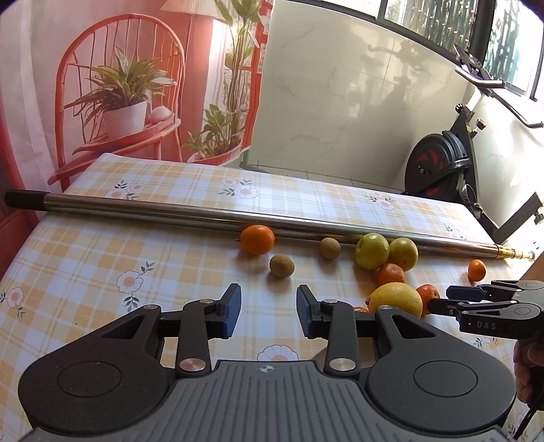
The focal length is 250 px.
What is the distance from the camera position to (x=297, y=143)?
136.7cm

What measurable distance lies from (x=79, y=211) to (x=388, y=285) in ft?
1.35

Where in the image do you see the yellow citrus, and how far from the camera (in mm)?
(396, 299), 225 mm

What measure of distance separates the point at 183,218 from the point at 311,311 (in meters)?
0.24

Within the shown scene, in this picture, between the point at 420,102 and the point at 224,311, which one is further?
the point at 420,102

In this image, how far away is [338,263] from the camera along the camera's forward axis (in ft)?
1.05

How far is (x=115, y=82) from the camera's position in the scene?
455mm

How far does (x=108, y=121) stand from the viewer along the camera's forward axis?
49.7cm

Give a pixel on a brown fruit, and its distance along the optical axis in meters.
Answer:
[281,266], 0.277 meters

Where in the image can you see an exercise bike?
[439, 163]

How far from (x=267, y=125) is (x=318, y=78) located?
1.249 feet

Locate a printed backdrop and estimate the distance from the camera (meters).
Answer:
(119, 85), 0.467 meters

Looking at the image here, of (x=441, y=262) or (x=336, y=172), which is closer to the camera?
(x=441, y=262)

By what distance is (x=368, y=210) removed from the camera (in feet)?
1.40

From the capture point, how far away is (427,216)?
453 mm

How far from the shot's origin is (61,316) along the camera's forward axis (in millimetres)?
191

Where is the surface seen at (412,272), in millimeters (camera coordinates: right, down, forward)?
(210, 62, 323)

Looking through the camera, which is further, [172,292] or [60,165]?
[60,165]

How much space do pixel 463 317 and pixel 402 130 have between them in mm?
1479

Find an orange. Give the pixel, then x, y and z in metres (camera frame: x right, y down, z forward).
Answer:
(257, 240), at (-0.011, 0.012, 0.291)

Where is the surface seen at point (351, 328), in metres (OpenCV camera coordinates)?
(0.029, 0.034, 0.079)

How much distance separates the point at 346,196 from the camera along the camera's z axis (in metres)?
0.45
